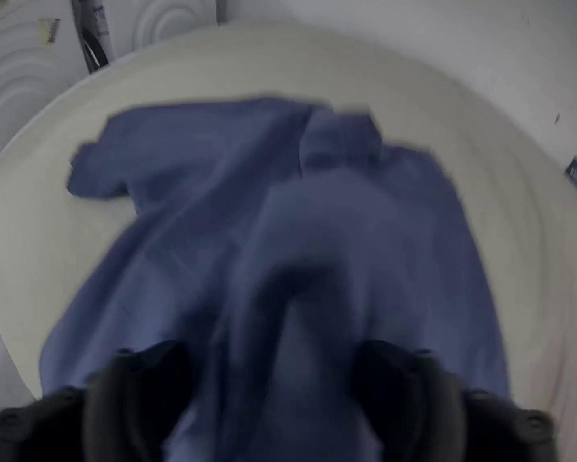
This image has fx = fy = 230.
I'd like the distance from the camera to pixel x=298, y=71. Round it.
43 cm.
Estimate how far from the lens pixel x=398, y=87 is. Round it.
49 cm.
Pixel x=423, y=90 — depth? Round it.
53 cm.
